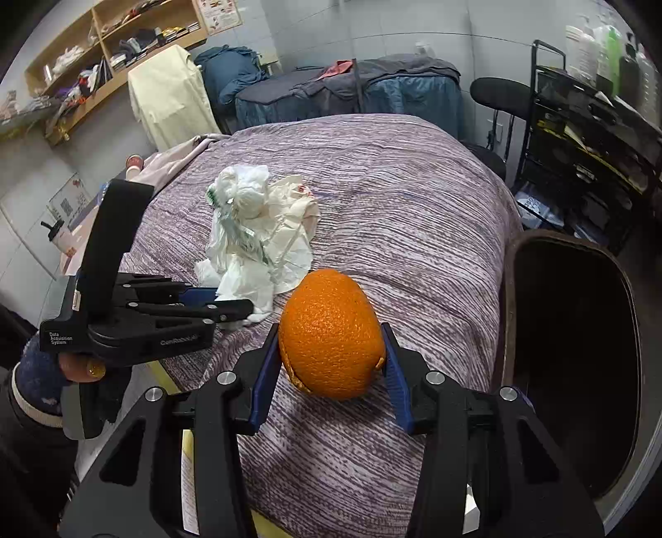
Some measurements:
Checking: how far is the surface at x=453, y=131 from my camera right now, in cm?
86
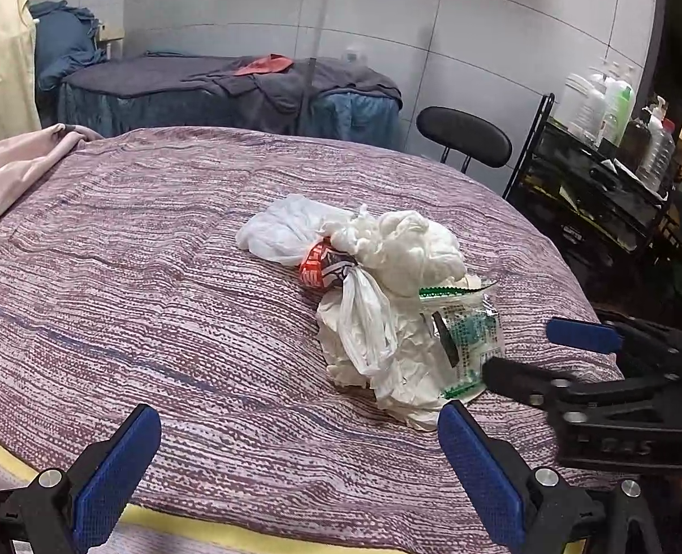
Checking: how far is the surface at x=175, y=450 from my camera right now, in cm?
12
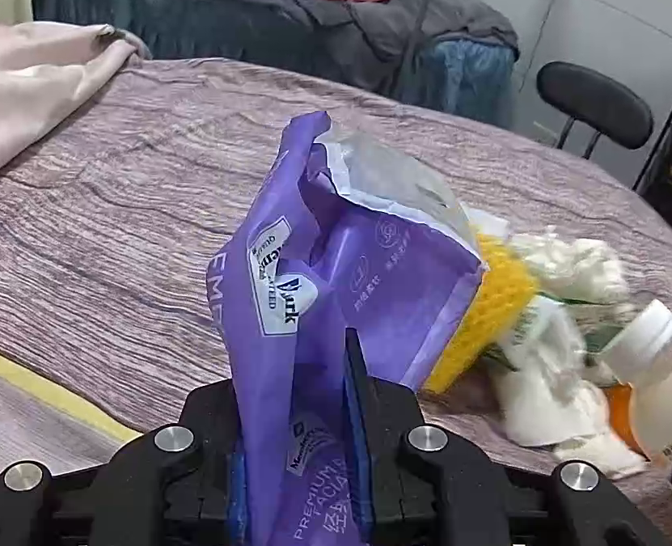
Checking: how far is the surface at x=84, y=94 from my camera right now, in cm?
44
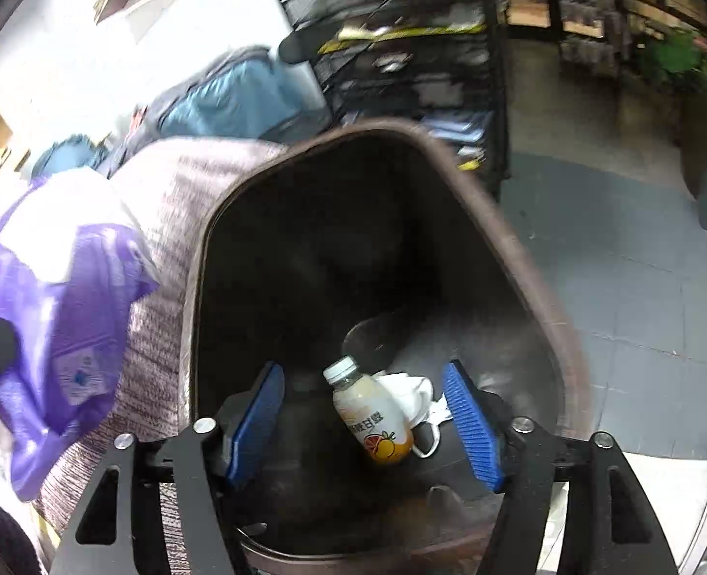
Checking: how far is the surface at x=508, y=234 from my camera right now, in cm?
14
